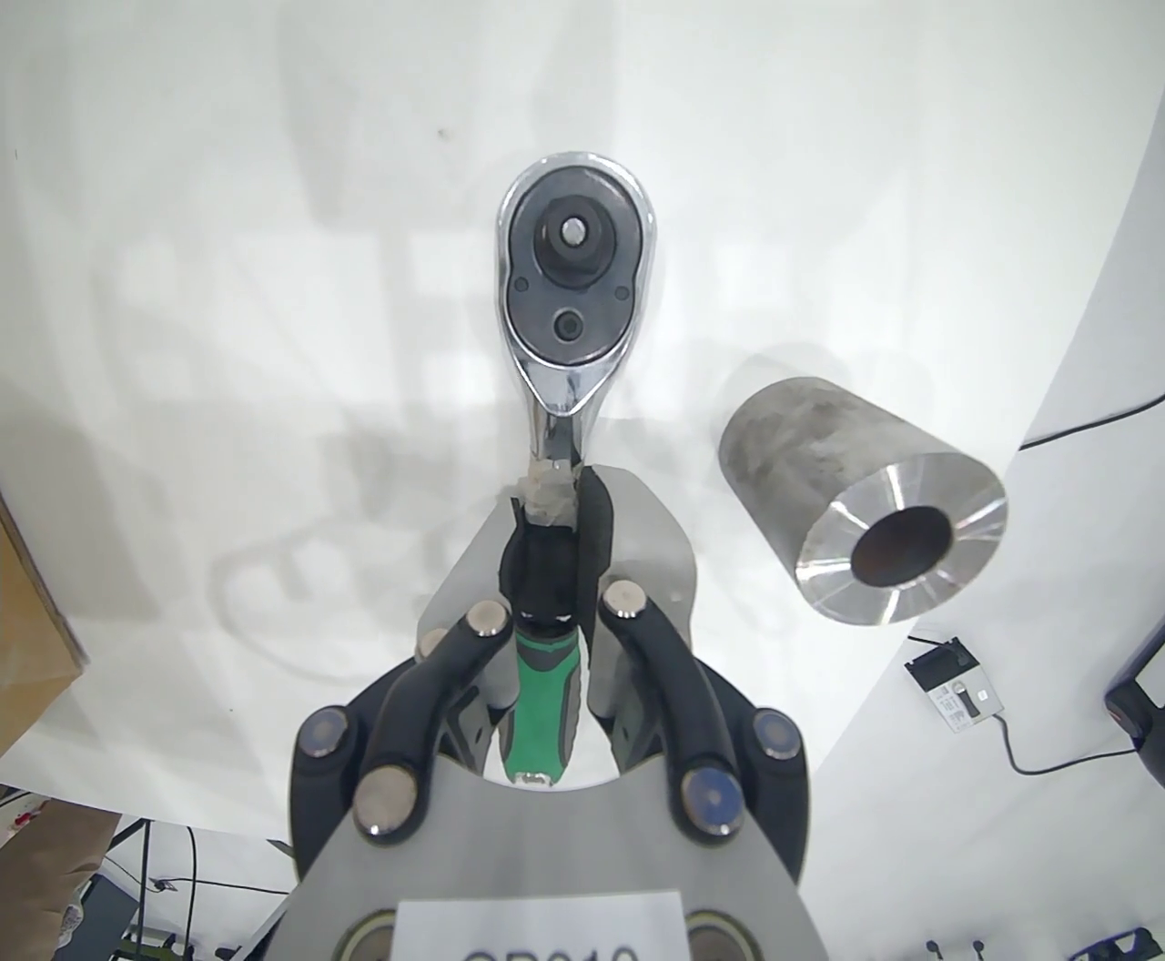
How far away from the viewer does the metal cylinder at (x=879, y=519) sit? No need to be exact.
8 centimetres.
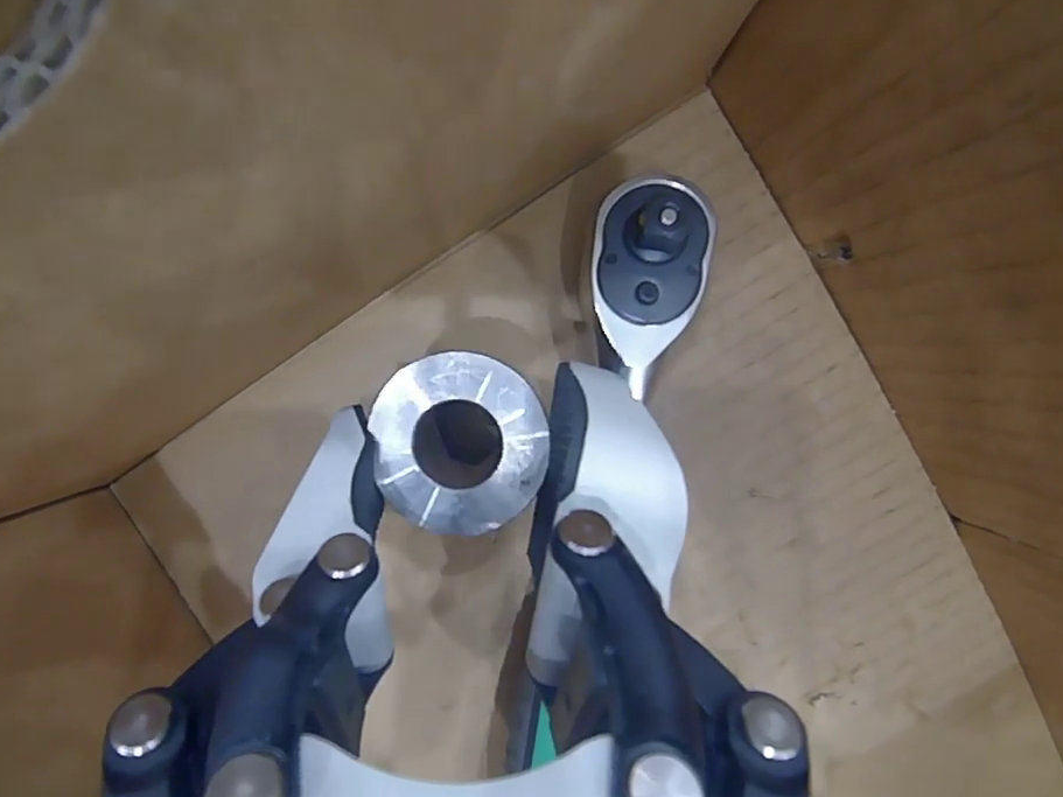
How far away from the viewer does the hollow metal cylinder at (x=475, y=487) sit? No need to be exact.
11 centimetres.
